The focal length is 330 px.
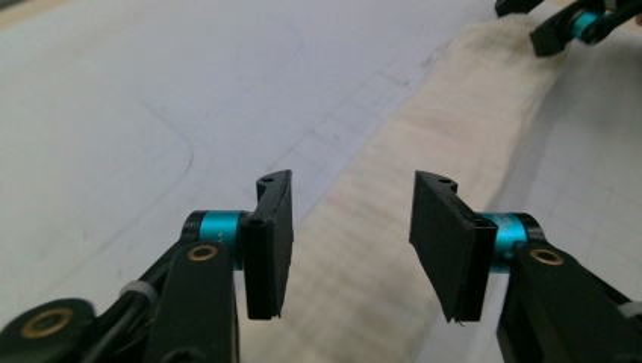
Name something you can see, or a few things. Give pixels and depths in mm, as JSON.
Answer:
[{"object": "cloth", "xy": [379, 250], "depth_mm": 170}]

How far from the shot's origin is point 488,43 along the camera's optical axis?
0.249 m

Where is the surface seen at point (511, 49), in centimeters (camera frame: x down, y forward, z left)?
(-10.0, 24.5, -14.2)

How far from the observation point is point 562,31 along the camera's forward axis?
0.691 ft

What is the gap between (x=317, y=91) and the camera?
0.236 meters

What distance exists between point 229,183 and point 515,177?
172mm

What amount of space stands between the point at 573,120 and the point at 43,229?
13.19 inches

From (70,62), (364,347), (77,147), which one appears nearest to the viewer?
(364,347)

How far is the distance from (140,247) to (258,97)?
12.2 centimetres

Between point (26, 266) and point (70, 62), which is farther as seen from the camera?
point (70, 62)

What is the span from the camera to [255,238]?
7.4 centimetres

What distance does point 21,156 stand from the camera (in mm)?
195

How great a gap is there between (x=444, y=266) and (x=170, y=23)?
0.295 metres

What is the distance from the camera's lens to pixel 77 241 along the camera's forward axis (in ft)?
0.546

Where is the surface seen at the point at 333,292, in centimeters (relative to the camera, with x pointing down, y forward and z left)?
(5.3, 15.7, -0.6)

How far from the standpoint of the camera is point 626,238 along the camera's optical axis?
0.590ft

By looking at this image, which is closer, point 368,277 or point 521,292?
point 521,292

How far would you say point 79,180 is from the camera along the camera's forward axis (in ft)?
0.612
